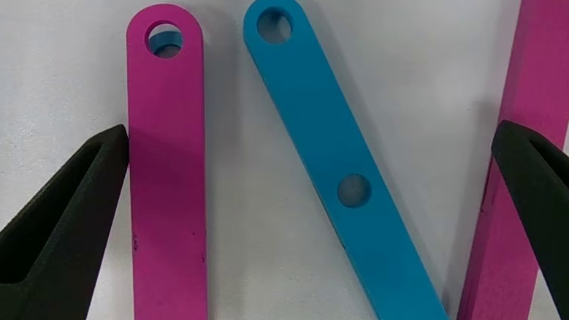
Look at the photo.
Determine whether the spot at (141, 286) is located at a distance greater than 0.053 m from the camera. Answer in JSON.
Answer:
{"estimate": true}
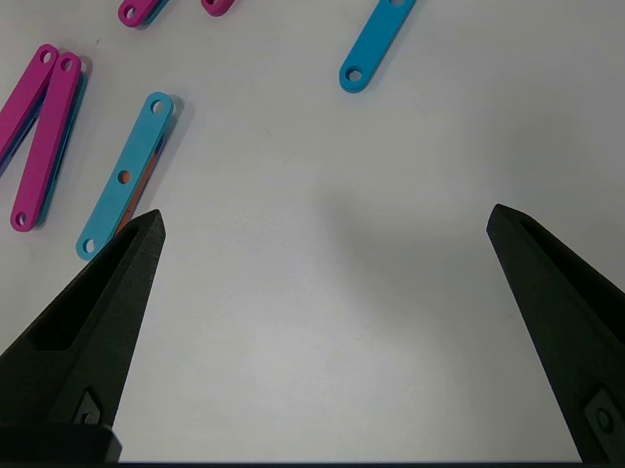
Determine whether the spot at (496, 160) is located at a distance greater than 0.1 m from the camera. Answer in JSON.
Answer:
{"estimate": true}
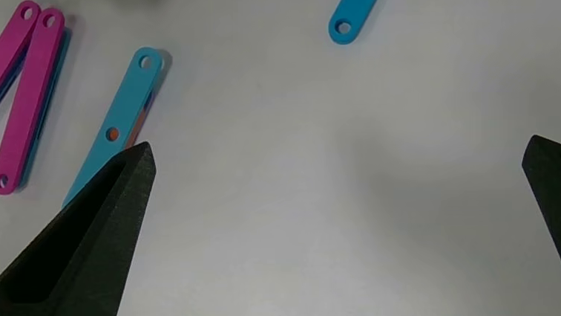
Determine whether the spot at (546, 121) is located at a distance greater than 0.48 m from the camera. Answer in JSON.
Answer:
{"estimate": false}
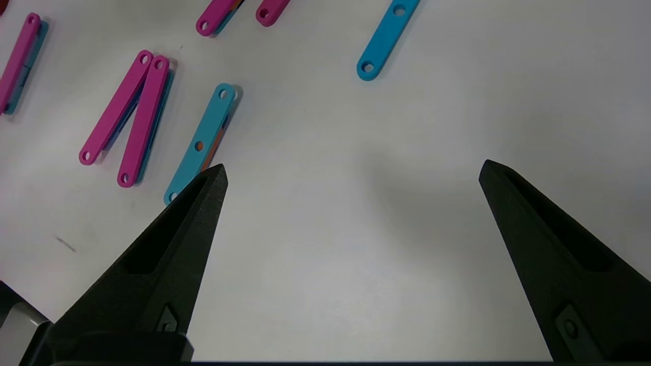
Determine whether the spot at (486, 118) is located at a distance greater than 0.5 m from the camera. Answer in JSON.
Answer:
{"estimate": false}
